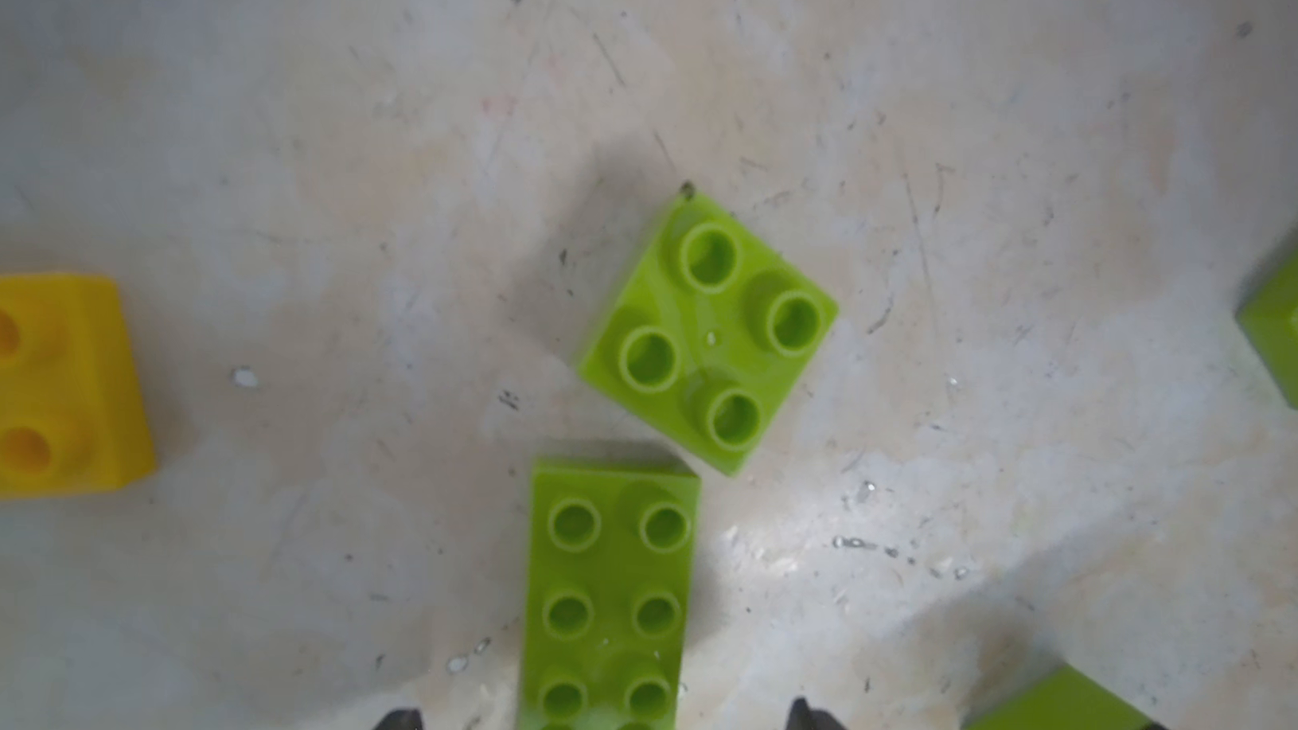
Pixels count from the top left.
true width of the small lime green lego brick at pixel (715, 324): 3.0 centimeters
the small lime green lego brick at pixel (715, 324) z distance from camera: 8.1 centimeters
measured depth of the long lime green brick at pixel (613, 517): 9.4 centimeters
